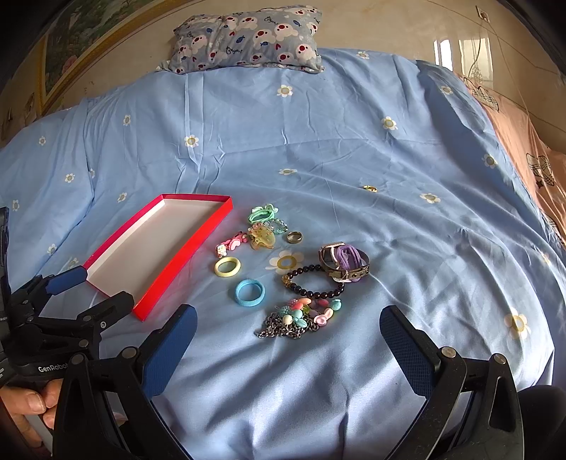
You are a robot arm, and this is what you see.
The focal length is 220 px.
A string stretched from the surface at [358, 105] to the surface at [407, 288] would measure 56 cm.
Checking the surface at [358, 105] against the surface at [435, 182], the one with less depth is the surface at [435, 182].
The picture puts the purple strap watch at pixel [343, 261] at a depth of 25 cm.
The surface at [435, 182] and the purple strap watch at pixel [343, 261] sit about 40 cm from each other.
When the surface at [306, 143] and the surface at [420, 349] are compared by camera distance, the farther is the surface at [306, 143].
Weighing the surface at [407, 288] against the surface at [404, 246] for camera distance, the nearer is the surface at [407, 288].
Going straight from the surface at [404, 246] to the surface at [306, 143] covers 41 cm.
